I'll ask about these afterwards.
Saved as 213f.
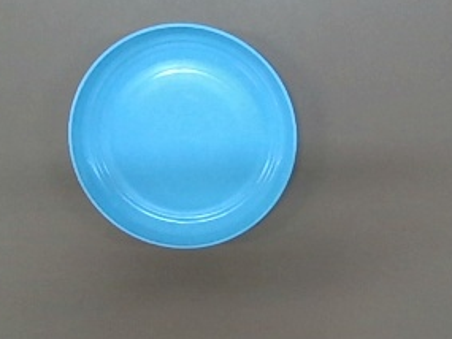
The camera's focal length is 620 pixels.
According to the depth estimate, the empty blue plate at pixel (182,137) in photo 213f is 547 mm from the camera.
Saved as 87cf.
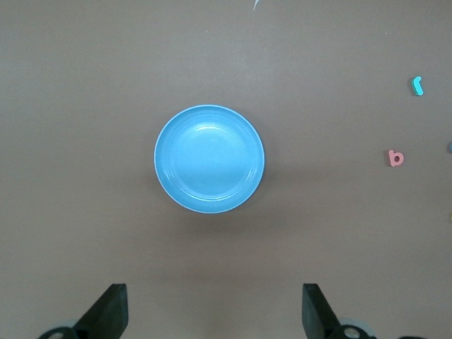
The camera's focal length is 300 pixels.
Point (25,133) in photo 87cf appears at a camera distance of 554 mm.
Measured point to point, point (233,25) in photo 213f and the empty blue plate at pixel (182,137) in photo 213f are 106 mm apart.
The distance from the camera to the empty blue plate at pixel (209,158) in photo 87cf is 548 mm.
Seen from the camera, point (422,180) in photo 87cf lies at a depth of 553 mm.
